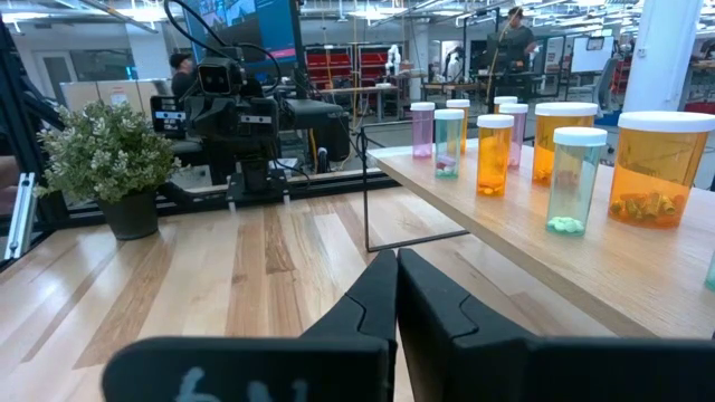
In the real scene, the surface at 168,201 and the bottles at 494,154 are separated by sixty-six centimetres, point to point.
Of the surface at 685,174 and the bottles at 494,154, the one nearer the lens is the surface at 685,174.
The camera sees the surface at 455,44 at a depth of three hundred seventy-seven centimetres.
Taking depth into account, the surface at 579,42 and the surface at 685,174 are four hundred twenty-seven centimetres apart.
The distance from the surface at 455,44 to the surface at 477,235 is four hundred one centimetres.
